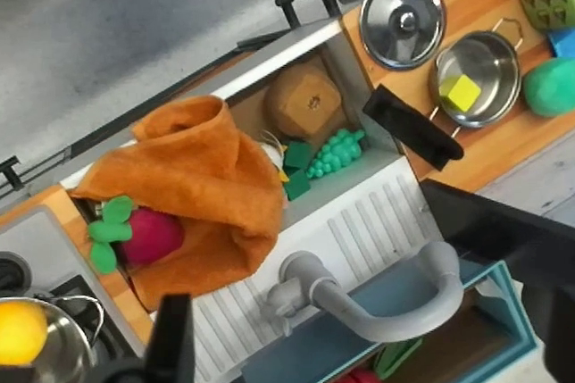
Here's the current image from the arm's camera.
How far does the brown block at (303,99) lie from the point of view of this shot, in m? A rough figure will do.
0.69

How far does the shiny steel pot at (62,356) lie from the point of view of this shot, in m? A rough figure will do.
0.57

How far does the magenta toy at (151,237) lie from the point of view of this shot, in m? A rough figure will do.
0.66

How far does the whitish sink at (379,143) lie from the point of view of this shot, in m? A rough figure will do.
0.74

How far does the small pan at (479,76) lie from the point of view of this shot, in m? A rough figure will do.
0.68

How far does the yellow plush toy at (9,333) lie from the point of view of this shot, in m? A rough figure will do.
0.54

